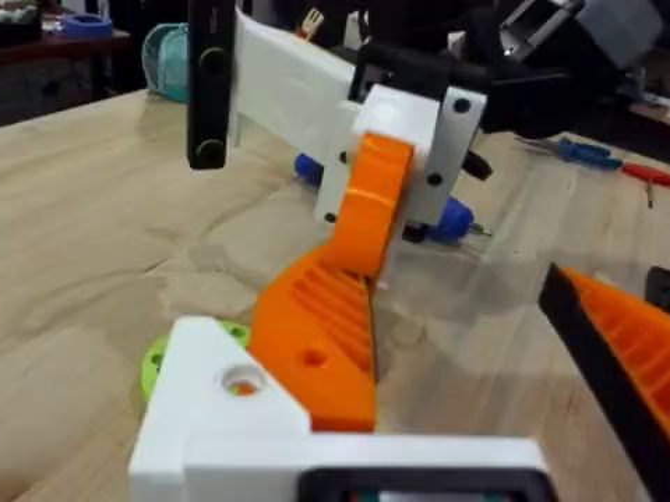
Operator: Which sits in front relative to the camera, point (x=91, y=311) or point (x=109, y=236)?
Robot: Point (x=91, y=311).
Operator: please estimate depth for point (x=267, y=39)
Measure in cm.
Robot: 24.9 centimeters.
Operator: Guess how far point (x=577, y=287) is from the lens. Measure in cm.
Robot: 13.3 centimeters.
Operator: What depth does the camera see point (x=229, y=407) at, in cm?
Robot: 7.9 centimeters.
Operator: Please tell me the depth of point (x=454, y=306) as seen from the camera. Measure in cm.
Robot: 43.8 centimeters.
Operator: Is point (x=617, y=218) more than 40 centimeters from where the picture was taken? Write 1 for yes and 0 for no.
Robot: 1
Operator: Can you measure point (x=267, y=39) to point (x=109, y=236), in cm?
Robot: 26.2 centimeters.
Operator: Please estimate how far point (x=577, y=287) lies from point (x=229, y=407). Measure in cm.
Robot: 9.6 centimeters.
